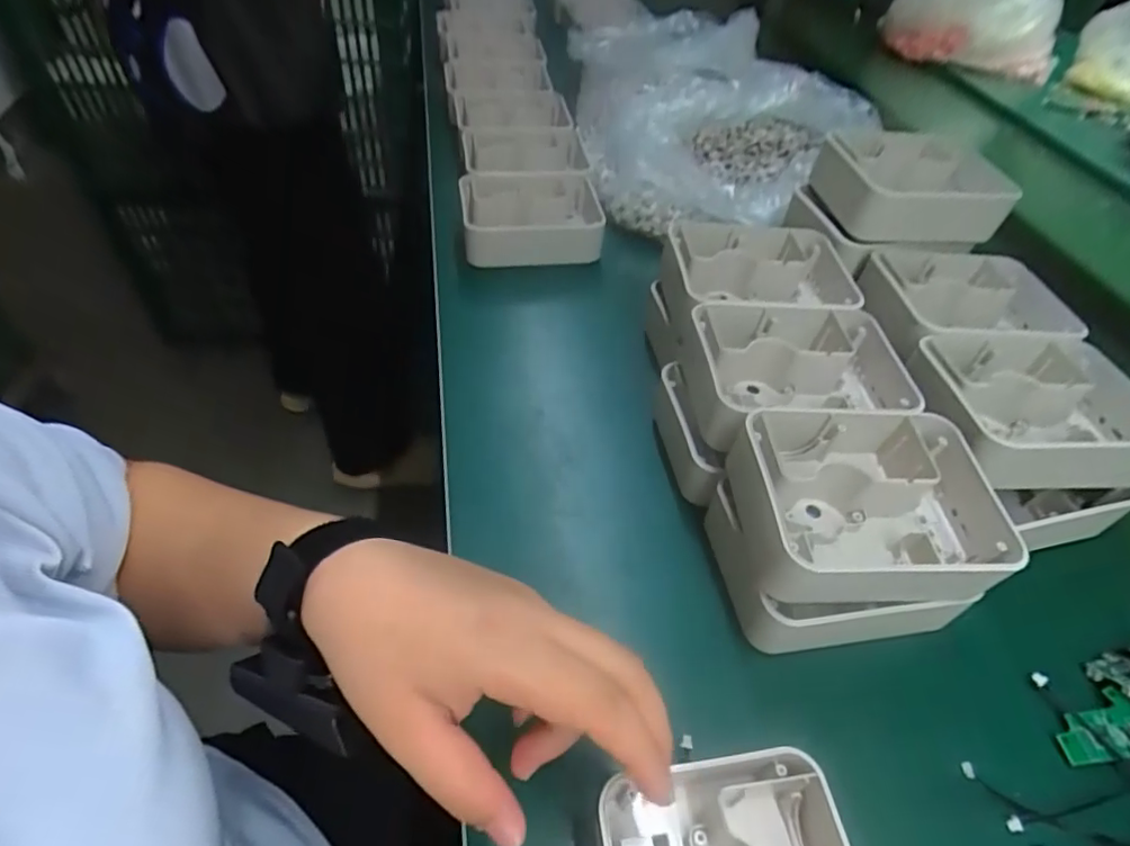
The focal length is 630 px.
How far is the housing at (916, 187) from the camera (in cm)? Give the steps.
Endpoints: (810, 185), (1021, 190)
Real size ≈ 16.6 cm
Size in pixels = sqrt((1021 - 810)^2 + (190 - 185)^2) = 211 px
Depth = focal length * real size / size in pixels = 630 * 16.6 / 211 = 49.6 cm
